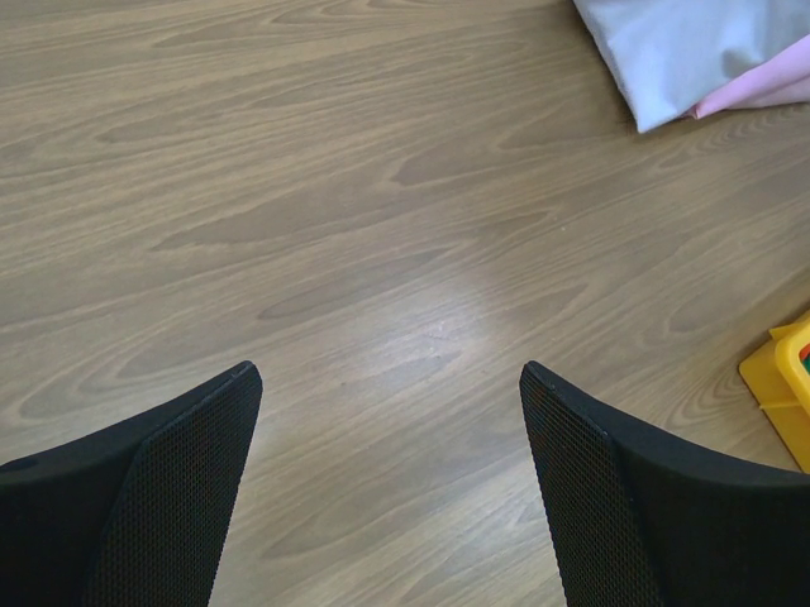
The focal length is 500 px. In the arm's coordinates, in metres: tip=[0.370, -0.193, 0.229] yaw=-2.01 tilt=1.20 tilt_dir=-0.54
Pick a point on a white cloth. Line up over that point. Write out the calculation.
White cloth: pixel (671, 51)
Spot straight below the gripper: (324, 427)
Gap right in the picture ~ 0.275 m
Gap up in the picture ~ 0.319 m
Picture right, in the arm's axes = (cos(yaw), sin(yaw)) = (cos(-2.01), sin(-2.01)) = (-0.425, -0.905)
Picture up, in the arm's axes = (-sin(yaw), cos(yaw)) = (0.905, -0.425)
Move = gap right * picture right + gap up * picture up = 0.275 * (-0.425, -0.905) + 0.319 * (0.905, -0.425) = (0.172, -0.384) m
New position = tip + move = (0.370, -0.193) + (0.172, -0.384) = (0.542, -0.577) m
Distance to move = sqrt(0.172**2 + (-0.384)**2) = 0.421 m
Already lined up (within 0.02 m)? 0.421 >= 0.02, so no
